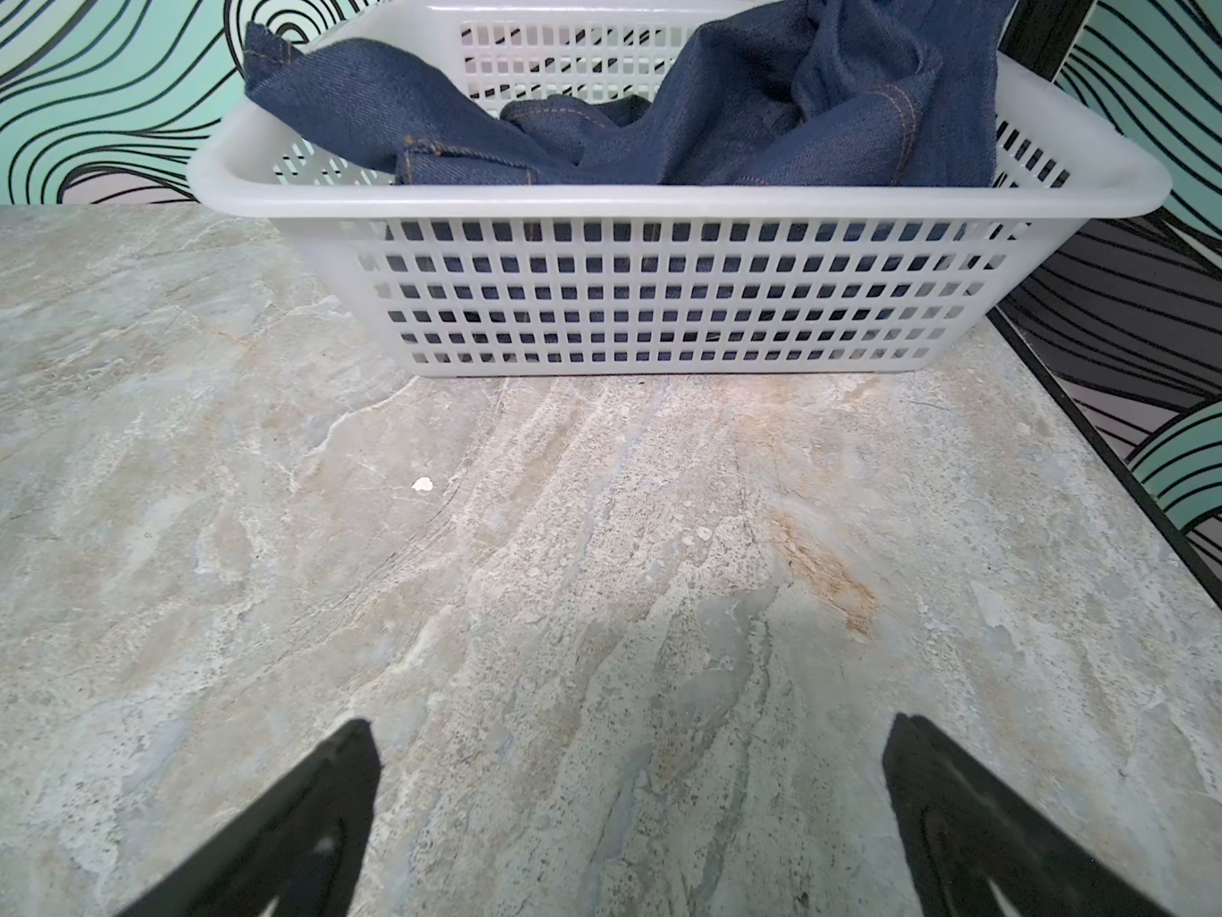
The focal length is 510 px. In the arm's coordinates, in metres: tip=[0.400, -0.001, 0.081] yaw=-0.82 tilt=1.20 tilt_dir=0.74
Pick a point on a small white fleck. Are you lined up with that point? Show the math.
Small white fleck: at (421, 484)
Spot straight below the gripper: (614, 823)
Error right in the image ≈ -0.085 m
Error up in the image ≈ 0.112 m
Image right, in the arm's axes = (cos(yaw), sin(yaw)) = (cos(-0.82), sin(-0.82)) = (0.682, -0.731)
Image up, in the arm's axes = (-sin(yaw), cos(yaw)) = (0.731, 0.682)
Move = error right × image right + error up × image up = -0.085 × (0.682, -0.731) + 0.112 × (0.731, 0.682) = (0.024, 0.139) m
Target = tip + move = (0.400, -0.001) + (0.024, 0.139) = (0.424, 0.138) m
Length of the move = √(0.024² + 0.139²) = 0.141 m
Lined up (within 0.02 m)? 0.141 ≥ 0.02, so no
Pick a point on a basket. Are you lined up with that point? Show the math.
Basket: at (672, 293)
Spot straight below the gripper: (614, 823)
Error right in the image ≈ 0.018 m
Error up in the image ≈ 0.162 m
Image right, in the arm's axes = (cos(yaw), sin(yaw)) = (cos(-0.82), sin(-0.82)) = (0.682, -0.731)
Image up, in the arm's axes = (-sin(yaw), cos(yaw)) = (0.731, 0.682)
Move = error right × image right + error up × image up = 0.018 × (0.682, -0.731) + 0.162 × (0.731, 0.682) = (0.131, 0.097) m
Target = tip + move = (0.400, -0.001) + (0.131, 0.097) = (0.531, 0.096) m
Length of the move = √(0.131² + 0.097²) = 0.163 m
Lined up (within 0.02 m)? 0.163 ≥ 0.02, so no
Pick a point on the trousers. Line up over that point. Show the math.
Trousers: at (751, 104)
Spot straight below the gripper: (614, 823)
Error right in the image ≈ 0.067 m
Error up in the image ≈ 0.302 m
Image right, in the arm's axes = (cos(yaw), sin(yaw)) = (cos(-0.82), sin(-0.82)) = (0.682, -0.731)
Image up, in the arm's axes = (-sin(yaw), cos(yaw)) = (0.731, 0.682)
Move = error right × image right + error up × image up = 0.067 × (0.682, -0.731) + 0.302 × (0.731, 0.682) = (0.266, 0.157) m
Target = tip + move = (0.400, -0.001) + (0.266, 0.157) = (0.666, 0.156) m
Length of the move = √(0.266² + 0.157²) = 0.309 m
Lined up before moving (within 0.02 m)? 0.309 ≥ 0.02, so no
